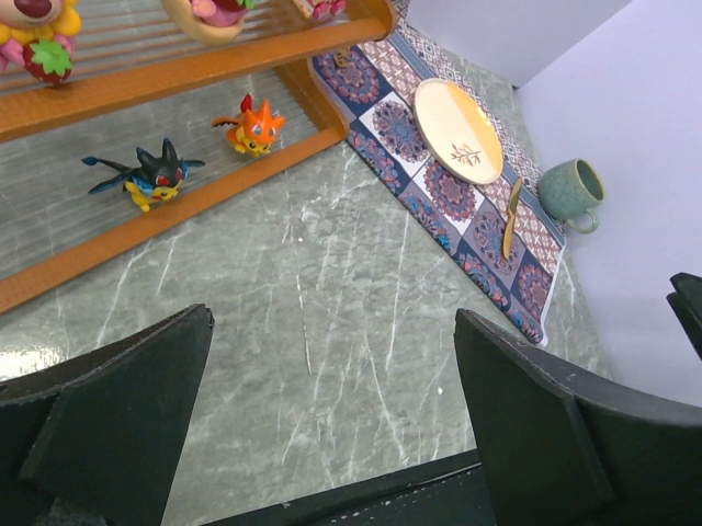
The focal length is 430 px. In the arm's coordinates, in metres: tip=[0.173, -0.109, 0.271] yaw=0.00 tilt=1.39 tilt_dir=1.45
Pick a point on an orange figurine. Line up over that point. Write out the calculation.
Orange figurine: pixel (255, 123)
Spot straight below the gripper: (158, 406)
Gap right in the image ≈ 0.017 m
Gap up in the image ≈ 0.247 m
Image right, in the arm's axes = (cos(yaw), sin(yaw)) = (cos(0.00), sin(0.00)) = (1.000, 0.000)
Image up, in the arm's axes = (-sin(yaw), cos(yaw)) = (0.000, 1.000)
Move = gap right × image right + gap up × image up = 0.017 × (1.000, 0.000) + 0.247 × (0.000, 1.000) = (0.017, 0.247) m
Goal = tip + move = (0.173, -0.109) + (0.017, 0.247) = (0.190, 0.138) m
Length of the move = √(0.017² + 0.247²) = 0.248 m
Lined up already (within 0.02 m)? 0.248 ≥ 0.02, so no
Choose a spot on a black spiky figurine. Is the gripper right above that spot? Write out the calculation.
Black spiky figurine: pixel (145, 175)
Spot straight below the gripper: (158, 406)
Gap right in the image ≈ -0.058 m
Gap up in the image ≈ 0.159 m
Image right, in the arm's axes = (cos(yaw), sin(yaw)) = (cos(0.00), sin(0.00)) = (1.000, 0.000)
Image up, in the arm's axes = (-sin(yaw), cos(yaw)) = (0.000, 1.000)
Move = gap right × image right + gap up × image up = -0.058 × (1.000, 0.000) + 0.159 × (0.000, 1.000) = (-0.058, 0.159) m
Goal = tip + move = (0.173, -0.109) + (-0.058, 0.159) = (0.115, 0.050) m
Length of the move = √((-0.058)² + 0.159²) = 0.169 m
Lined up (within 0.02 m)? 0.169 ≥ 0.02, so no
